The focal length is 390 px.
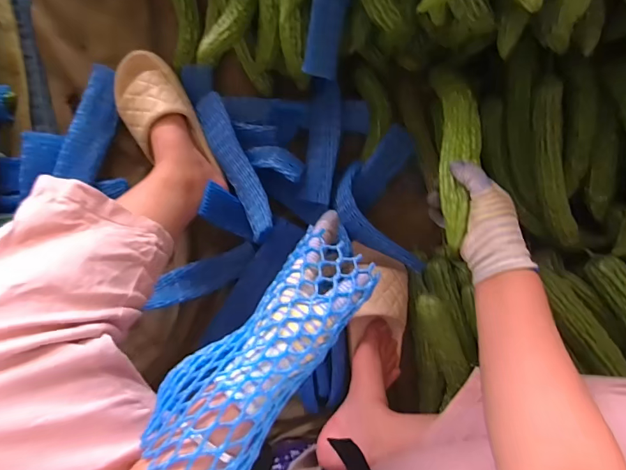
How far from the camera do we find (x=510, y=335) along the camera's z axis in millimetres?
342

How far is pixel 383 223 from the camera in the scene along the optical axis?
665 millimetres

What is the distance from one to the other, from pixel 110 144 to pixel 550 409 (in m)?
0.647

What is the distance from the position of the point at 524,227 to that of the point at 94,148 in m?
0.681

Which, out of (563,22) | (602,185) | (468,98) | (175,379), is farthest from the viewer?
(602,185)

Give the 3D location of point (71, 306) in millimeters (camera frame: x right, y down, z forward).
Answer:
(-195, 57, 325)

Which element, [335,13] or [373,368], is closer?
[335,13]

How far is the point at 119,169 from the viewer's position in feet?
2.026

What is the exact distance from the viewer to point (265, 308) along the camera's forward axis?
1.049 ft

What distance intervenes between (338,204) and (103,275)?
33.2cm

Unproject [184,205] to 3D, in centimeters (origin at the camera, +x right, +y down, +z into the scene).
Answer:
(-16.6, -3.9, 51.2)

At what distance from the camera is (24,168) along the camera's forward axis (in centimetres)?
57.0

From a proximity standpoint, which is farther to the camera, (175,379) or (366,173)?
(366,173)

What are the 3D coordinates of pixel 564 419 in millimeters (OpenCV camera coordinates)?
(196, 143, 299)

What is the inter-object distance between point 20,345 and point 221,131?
1.277 feet

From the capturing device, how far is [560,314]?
489 mm

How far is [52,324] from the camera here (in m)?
0.293

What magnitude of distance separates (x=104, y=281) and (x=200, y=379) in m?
0.135

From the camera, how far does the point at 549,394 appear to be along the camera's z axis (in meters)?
0.312

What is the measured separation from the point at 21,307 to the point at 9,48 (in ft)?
1.714

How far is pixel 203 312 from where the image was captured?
0.620m

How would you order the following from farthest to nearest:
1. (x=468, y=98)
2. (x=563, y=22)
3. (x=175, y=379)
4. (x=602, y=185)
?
(x=602, y=185)
(x=468, y=98)
(x=563, y=22)
(x=175, y=379)

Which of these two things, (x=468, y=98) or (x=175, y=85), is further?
(x=175, y=85)
